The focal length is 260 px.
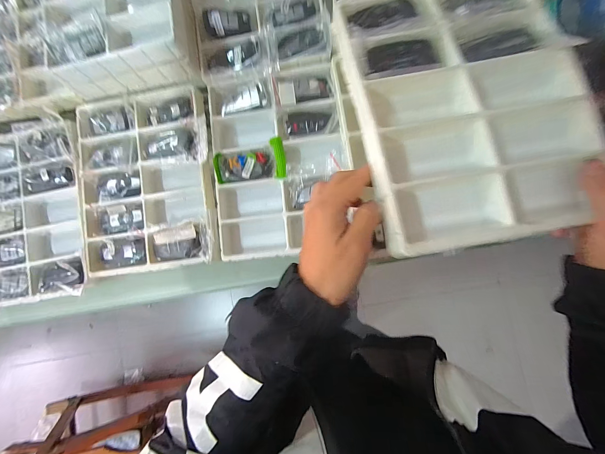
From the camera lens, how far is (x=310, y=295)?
0.626 ft

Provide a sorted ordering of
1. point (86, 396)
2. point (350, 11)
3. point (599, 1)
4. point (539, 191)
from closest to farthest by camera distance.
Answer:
point (539, 191) → point (350, 11) → point (599, 1) → point (86, 396)

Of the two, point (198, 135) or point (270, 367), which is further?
point (198, 135)

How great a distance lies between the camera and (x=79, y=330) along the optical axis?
1.36 metres

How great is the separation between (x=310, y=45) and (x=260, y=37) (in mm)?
66

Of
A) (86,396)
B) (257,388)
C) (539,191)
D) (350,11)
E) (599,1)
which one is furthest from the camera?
(86,396)

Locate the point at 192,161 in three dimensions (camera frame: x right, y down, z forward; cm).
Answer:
(-14.1, -8.5, 33.7)

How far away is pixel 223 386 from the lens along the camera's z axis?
7.95 inches

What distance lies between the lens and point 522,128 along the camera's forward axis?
22.6cm

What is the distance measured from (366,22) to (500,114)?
5.68 inches

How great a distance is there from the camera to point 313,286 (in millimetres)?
194

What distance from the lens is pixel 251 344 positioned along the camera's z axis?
7.72 inches

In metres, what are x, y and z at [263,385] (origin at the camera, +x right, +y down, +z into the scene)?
(-0.029, 0.116, 0.192)

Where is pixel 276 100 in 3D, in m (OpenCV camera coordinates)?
(-0.033, -0.161, 0.333)

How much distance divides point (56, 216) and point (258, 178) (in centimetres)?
31.3

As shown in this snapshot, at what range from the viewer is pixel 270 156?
33.5 cm

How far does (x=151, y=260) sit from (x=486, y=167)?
383mm

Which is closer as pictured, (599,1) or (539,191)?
(539,191)

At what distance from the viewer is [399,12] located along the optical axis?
238mm

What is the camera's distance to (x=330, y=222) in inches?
7.64

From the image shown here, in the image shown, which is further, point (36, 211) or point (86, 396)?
point (86, 396)

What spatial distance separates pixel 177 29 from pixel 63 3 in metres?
0.16

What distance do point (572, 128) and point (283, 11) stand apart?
0.34m
